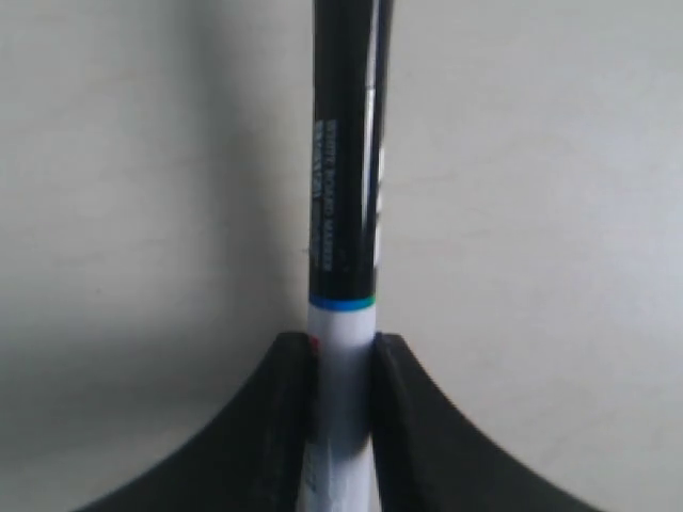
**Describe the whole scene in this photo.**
A black and white whiteboard marker with a thin blue band runs up the middle of the view. Two dark gripper fingers sit on either side of its white part. Behind it is a plain, pale surface with a soft shadow on the left.

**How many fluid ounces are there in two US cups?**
16 fluid ounces

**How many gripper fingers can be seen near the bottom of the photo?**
There are two gripper fingers.

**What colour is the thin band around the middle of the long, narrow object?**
The thin band is blue.

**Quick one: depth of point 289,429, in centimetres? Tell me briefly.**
Estimated at 8.2 cm.

